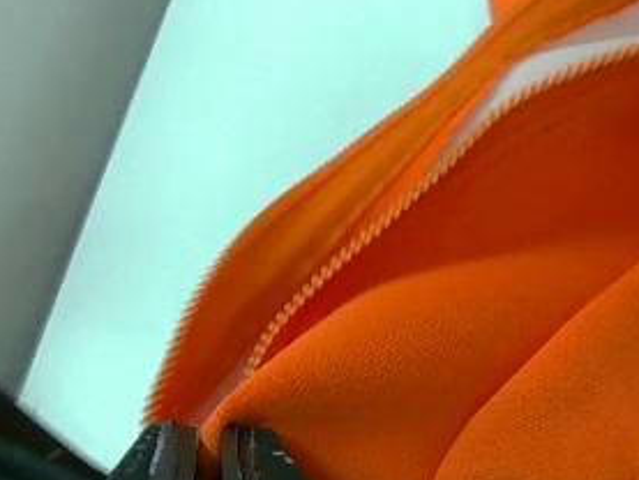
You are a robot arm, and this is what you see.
| the point at [130, 425] range from camera | 0.583 m |
| distance from the point at [21, 326] to the point at [158, 185] | 0.224 m |
| the point at [331, 338] depth | 0.157 m |
